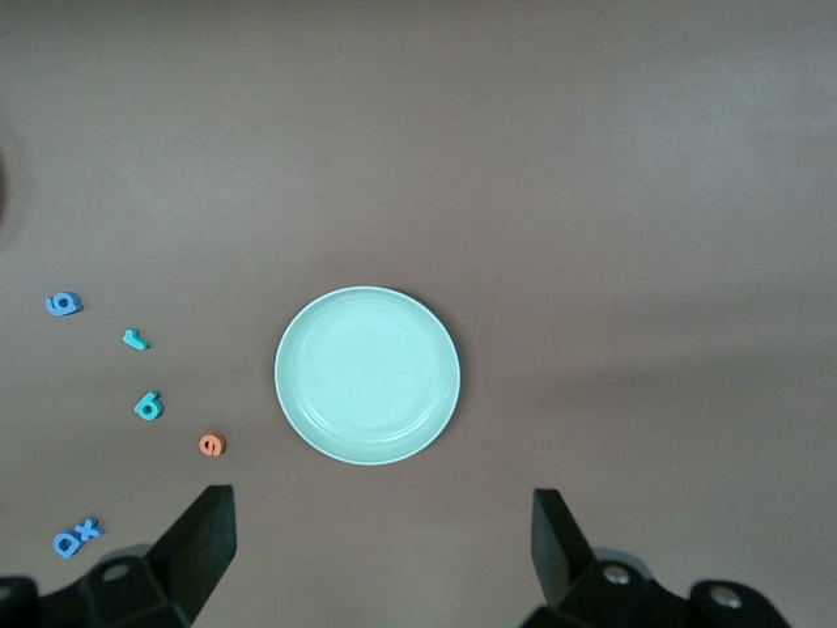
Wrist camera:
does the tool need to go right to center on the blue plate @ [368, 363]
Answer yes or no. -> no
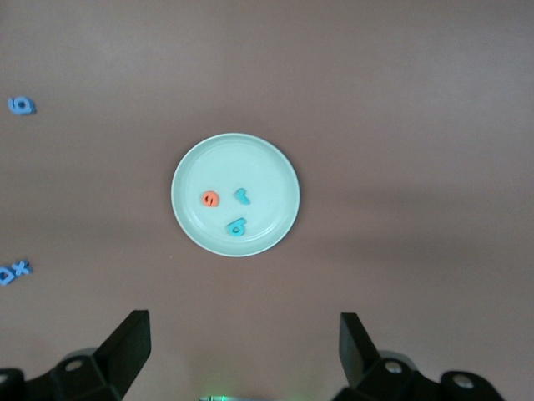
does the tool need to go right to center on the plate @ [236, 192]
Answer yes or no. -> no
